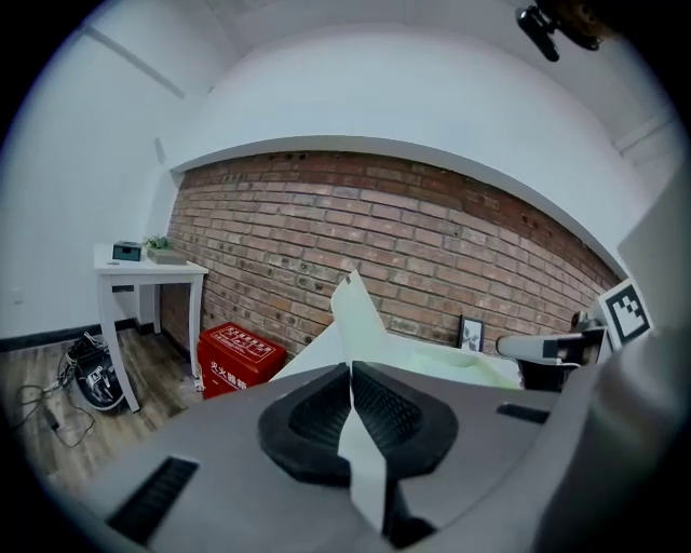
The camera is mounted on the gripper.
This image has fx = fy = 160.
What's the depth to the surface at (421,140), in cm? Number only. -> 43.8
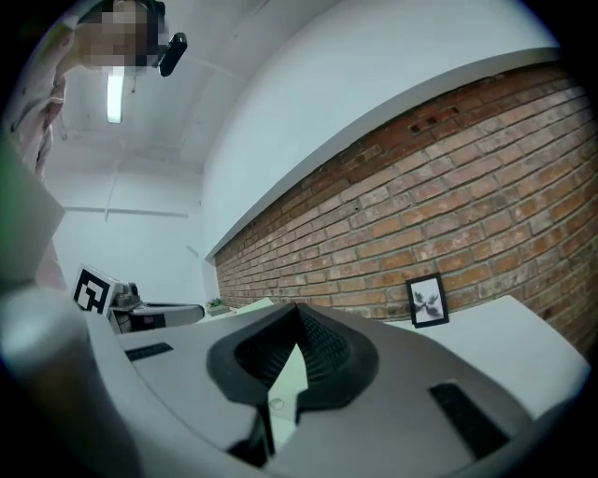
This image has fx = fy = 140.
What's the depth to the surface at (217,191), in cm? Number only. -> 136.7
